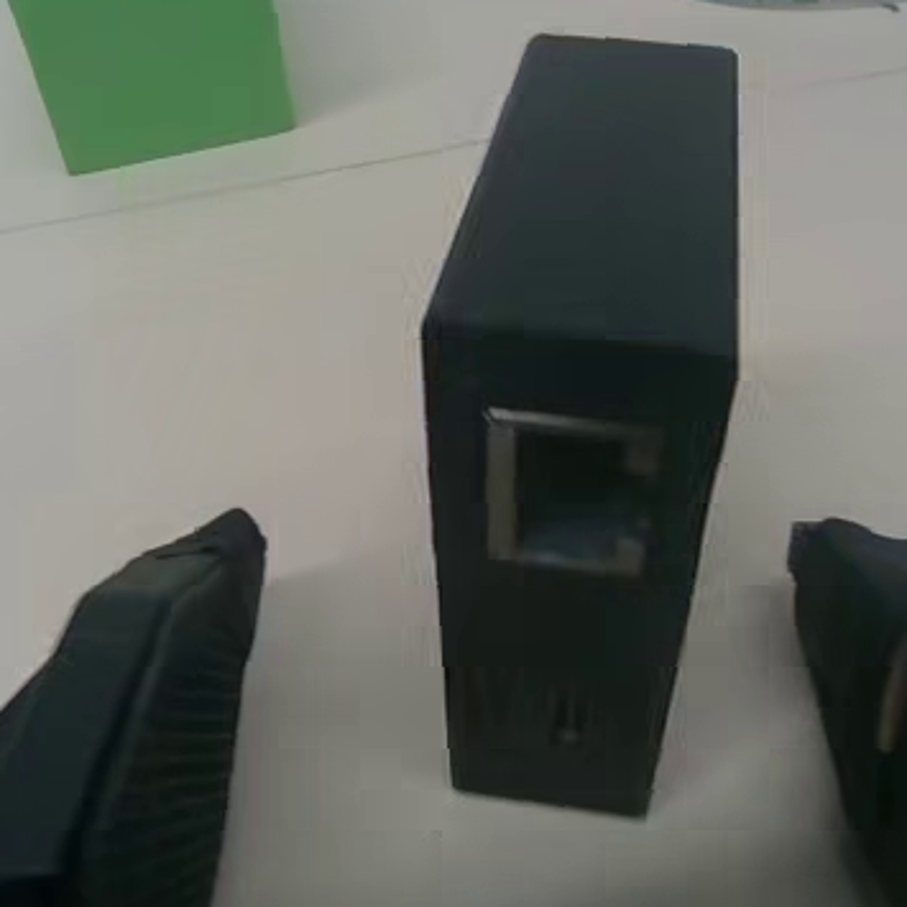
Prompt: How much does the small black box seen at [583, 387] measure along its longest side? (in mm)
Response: 76 mm

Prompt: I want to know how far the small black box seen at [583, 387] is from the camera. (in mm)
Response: 67 mm

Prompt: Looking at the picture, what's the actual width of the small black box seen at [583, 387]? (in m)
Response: 0.021 m

